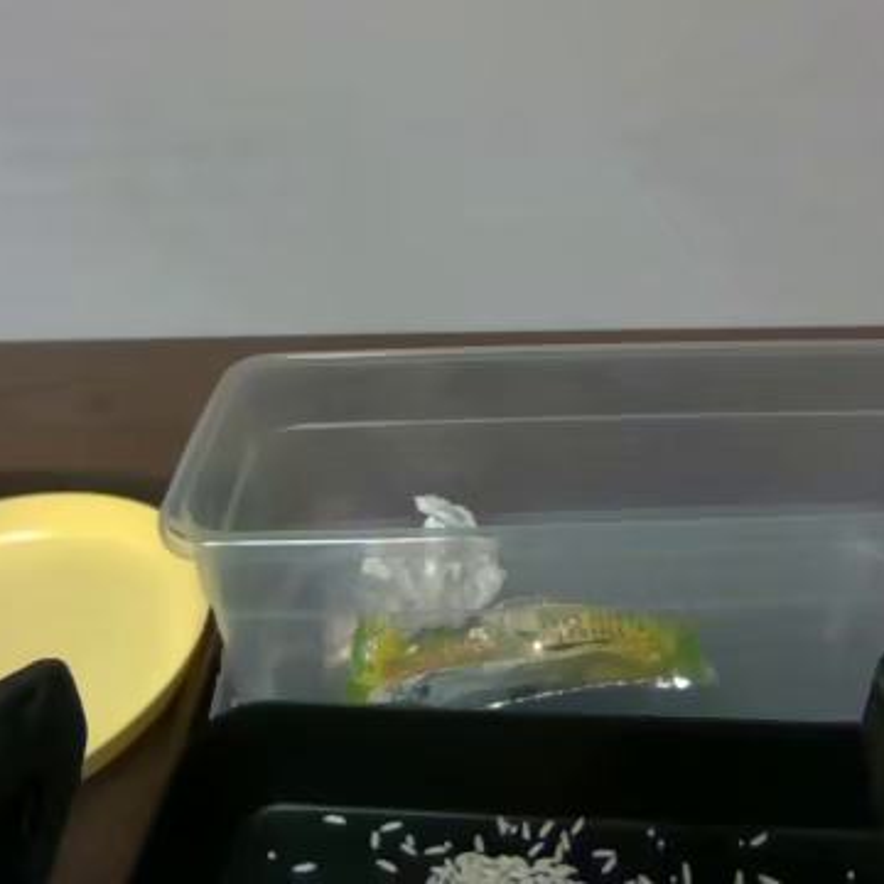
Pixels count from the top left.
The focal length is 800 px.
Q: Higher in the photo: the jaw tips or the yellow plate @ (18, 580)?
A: The yellow plate @ (18, 580).
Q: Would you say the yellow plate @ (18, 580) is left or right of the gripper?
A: Left.
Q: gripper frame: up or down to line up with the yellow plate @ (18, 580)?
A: Down.
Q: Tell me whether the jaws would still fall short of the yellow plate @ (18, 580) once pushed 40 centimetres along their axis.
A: No.
